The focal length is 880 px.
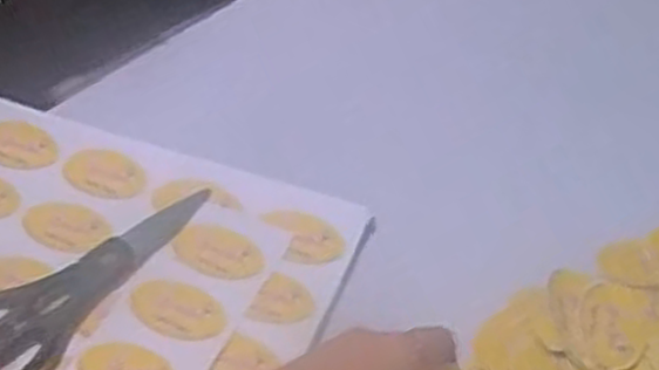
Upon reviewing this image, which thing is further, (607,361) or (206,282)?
(206,282)

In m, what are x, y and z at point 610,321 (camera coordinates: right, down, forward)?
(0.160, 0.078, 0.512)

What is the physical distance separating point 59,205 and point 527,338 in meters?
0.316

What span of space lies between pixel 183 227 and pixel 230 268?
46 millimetres

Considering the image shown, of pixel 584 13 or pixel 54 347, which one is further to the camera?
pixel 584 13

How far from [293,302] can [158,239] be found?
0.330 ft

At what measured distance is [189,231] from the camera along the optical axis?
57.5 cm

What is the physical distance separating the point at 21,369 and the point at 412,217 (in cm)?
49.7

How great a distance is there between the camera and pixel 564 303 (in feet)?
1.675

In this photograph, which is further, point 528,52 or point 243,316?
point 528,52

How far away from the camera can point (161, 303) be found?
1.764 feet

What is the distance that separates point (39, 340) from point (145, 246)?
88 mm

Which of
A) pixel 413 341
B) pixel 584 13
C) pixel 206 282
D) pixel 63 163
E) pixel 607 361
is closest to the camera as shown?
pixel 413 341

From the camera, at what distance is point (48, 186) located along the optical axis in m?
0.603

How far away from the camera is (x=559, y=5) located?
84.6 centimetres

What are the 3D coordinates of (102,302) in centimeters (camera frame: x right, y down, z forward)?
(-13.8, 7.2, 53.6)

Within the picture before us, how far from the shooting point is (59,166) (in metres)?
0.611

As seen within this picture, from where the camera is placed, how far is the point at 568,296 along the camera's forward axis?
1.687 feet

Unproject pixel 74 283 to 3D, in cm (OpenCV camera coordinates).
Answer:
(-15.7, 6.1, 54.2)

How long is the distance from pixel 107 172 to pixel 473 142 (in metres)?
0.414

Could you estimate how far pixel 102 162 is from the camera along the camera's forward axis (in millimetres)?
615

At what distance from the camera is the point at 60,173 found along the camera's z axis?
609 mm

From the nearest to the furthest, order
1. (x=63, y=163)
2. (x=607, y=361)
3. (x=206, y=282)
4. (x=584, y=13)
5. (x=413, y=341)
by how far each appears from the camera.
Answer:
(x=413, y=341), (x=607, y=361), (x=206, y=282), (x=63, y=163), (x=584, y=13)
